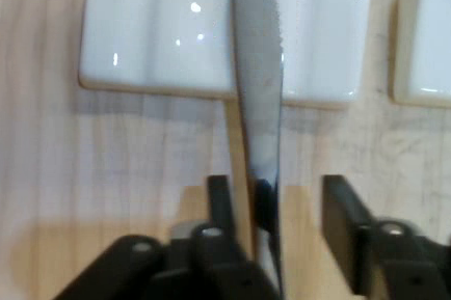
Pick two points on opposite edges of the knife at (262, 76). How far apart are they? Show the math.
Real size ≈ 1.7 cm
Edges: (236, 78), (281, 75)
Size in pixels = √((281 − 236)² + (78 − 75)²) = 45 px
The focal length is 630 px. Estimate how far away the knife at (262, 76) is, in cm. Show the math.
Depth = focal length × real size / size in pixels = 630 × 1.7 / 45 = 23.8 cm
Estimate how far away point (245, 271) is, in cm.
11.4
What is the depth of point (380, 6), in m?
0.25
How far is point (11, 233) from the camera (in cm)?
24.4
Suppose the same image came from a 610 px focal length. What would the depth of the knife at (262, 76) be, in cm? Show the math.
Depth = focal length × real size / size in pixels = 610 × 1.7 / 45 = 23.0 cm
